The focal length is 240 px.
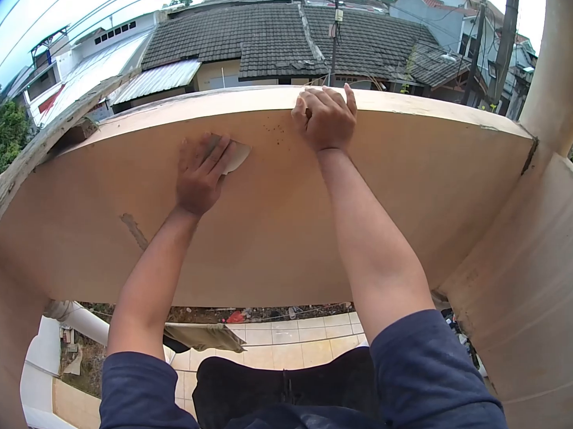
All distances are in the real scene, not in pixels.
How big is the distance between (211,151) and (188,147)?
0.159 feet

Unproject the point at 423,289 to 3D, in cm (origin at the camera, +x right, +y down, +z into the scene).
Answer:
(15.5, 8.6, 23.4)

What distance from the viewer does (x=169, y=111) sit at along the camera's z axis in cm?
43.7

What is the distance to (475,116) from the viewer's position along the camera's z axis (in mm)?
453

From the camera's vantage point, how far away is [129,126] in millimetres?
414

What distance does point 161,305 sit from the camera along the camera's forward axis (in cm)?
31.9

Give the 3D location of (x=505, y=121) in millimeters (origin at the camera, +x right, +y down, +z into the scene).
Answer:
(667, -292, 469)

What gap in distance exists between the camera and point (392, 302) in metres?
0.237

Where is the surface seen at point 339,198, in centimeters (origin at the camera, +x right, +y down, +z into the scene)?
(8.0, -2.4, 35.6)

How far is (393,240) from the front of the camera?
0.897 feet

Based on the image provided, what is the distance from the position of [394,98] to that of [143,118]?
1.857 ft

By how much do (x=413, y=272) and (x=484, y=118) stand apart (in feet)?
1.862

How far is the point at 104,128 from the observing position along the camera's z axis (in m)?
0.431

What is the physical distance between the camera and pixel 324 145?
0.412 meters

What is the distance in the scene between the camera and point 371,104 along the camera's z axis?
0.424 meters
